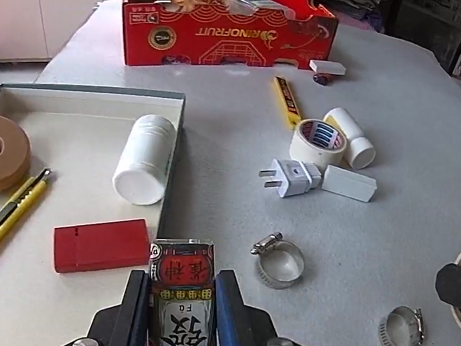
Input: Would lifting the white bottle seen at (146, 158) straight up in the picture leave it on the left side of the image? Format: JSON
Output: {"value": "yes"}
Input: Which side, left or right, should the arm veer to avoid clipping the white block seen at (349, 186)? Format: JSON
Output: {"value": "left"}
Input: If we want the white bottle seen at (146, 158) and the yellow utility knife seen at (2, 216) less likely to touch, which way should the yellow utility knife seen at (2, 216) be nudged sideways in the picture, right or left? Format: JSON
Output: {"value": "left"}
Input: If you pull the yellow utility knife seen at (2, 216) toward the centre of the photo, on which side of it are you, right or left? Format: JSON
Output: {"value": "right"}
